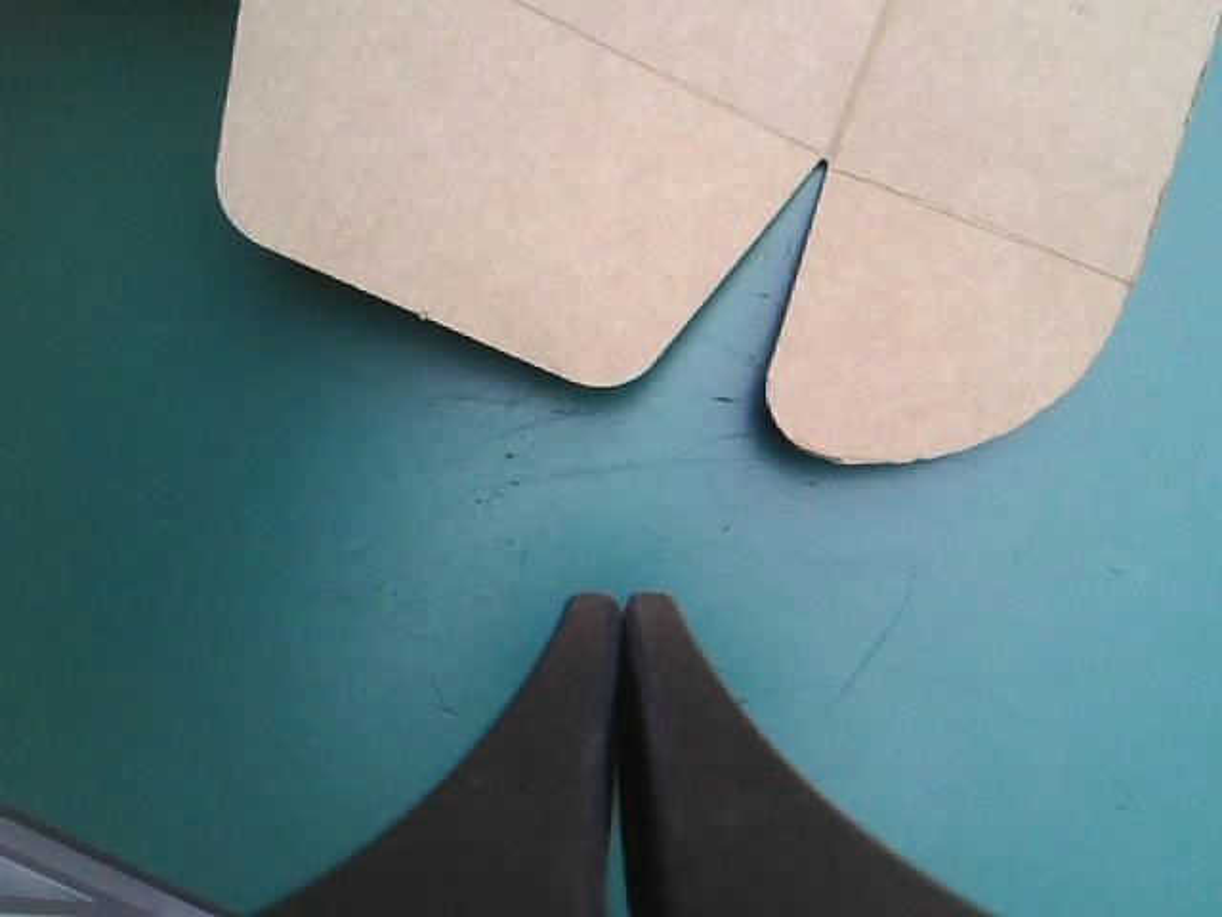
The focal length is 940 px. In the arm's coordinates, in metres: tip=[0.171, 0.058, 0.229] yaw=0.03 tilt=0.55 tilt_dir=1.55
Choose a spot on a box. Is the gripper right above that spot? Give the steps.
Box: pixel (571, 172)
Spot straight below the gripper: (591, 624)
Error right in the image ≈ -0.009 m
Error up in the image ≈ 0.131 m
Image right, in the arm's axes = (cos(yaw), sin(yaw)) = (cos(0.03), sin(0.03)) = (1.000, 0.030)
Image up, in the arm's axes = (-sin(yaw), cos(yaw)) = (-0.030, 1.000)
Move = error right × image right + error up × image up = -0.009 × (1.000, 0.030) + 0.131 × (-0.030, 1.000) = (-0.013, 0.131) m
New position = tip + move = (0.171, 0.058) + (-0.013, 0.131) = (0.158, 0.189) m
Length of the move = √((-0.013)² + 0.131²) = 0.132 m
Lined up (within 0.02 m)? 0.132 ≥ 0.02, so no
